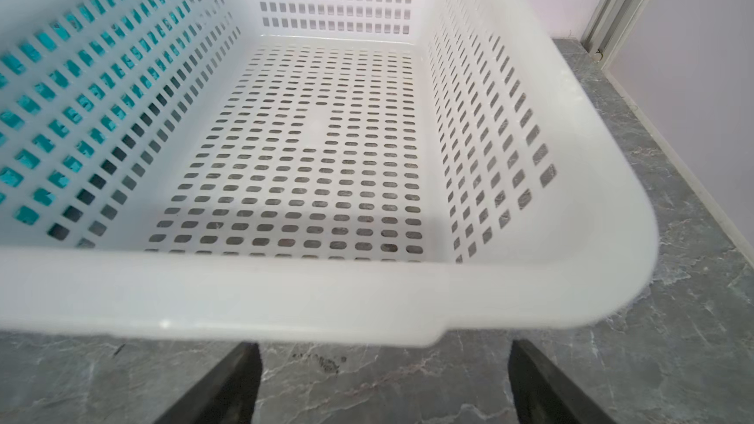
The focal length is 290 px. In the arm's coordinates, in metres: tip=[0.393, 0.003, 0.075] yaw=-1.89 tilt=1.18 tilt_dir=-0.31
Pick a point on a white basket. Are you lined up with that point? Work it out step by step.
White basket: pixel (297, 98)
Spot straight below the gripper: (382, 391)
Offset right in the picture ≈ -0.078 m
Offset up in the picture ≈ 0.213 m
Picture right, in the arm's axes = (cos(yaw), sin(yaw)) = (cos(-1.89), sin(-1.89)) = (-0.314, -0.949)
Picture up, in the arm's axes = (-sin(yaw), cos(yaw)) = (0.949, -0.314)
Move = offset right · picture right + offset up · picture up = -0.078 · (-0.314, -0.949) + 0.213 · (0.949, -0.314) = (0.227, 0.007) m
Target = tip + move = (0.393, 0.003) + (0.227, 0.007) = (0.620, 0.010) m
Distance to move = √(0.227² + 0.007²) = 0.227 m
Lined up (within 0.02 m)? 0.227 ≥ 0.02, so no
